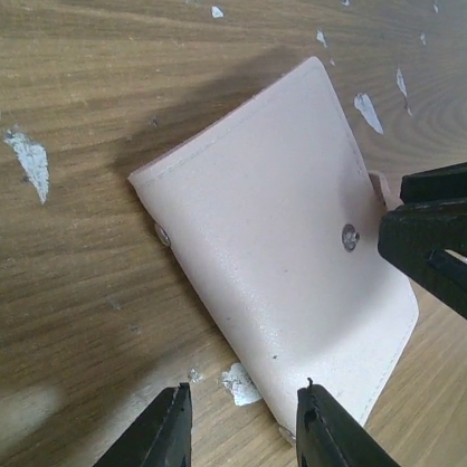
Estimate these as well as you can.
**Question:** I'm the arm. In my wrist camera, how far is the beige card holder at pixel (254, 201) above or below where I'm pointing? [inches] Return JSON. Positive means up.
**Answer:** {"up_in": 1.4}

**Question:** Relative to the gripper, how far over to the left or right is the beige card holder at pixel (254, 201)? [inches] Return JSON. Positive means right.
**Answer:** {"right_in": 0.1}

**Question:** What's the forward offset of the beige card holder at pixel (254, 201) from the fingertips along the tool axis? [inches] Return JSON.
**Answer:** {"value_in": 1.5}

